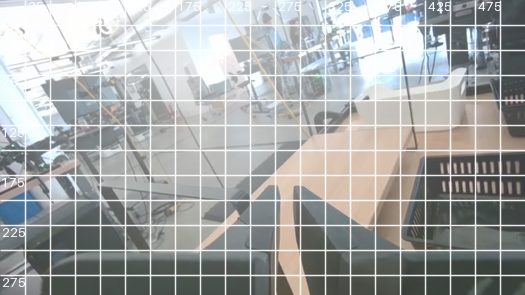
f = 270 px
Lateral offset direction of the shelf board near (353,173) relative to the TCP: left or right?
right
